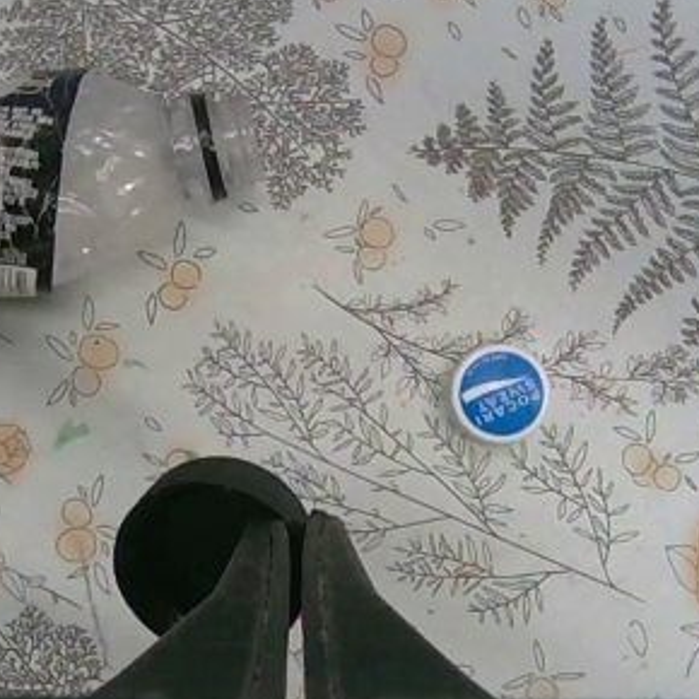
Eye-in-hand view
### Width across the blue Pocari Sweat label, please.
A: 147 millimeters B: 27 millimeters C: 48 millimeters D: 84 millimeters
B

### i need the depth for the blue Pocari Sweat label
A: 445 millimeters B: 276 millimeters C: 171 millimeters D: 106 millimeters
B

